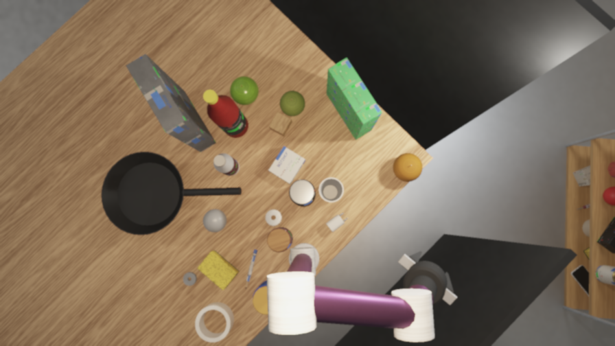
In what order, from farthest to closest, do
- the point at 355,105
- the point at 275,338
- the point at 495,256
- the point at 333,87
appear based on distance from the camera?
the point at 275,338 → the point at 495,256 → the point at 333,87 → the point at 355,105

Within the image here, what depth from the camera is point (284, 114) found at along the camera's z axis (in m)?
1.25

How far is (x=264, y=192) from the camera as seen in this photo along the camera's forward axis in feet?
4.01

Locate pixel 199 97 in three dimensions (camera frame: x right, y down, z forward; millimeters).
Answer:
(-329, -228, 1261)

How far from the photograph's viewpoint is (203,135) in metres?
1.12

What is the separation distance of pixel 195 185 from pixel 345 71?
553 mm

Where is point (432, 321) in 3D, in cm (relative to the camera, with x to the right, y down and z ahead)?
(20.0, 23.8, 66.5)

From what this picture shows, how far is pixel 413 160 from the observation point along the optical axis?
3.765ft

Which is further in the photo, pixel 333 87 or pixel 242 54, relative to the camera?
pixel 242 54

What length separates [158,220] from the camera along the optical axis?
1219mm

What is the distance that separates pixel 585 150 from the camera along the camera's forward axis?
6.518 ft

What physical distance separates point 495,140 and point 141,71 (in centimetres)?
167.8

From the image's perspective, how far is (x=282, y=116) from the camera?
120.8cm

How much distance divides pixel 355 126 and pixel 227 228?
472 mm

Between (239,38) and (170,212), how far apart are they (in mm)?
569

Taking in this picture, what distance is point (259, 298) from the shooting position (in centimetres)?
108.1

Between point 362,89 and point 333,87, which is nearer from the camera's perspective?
point 362,89
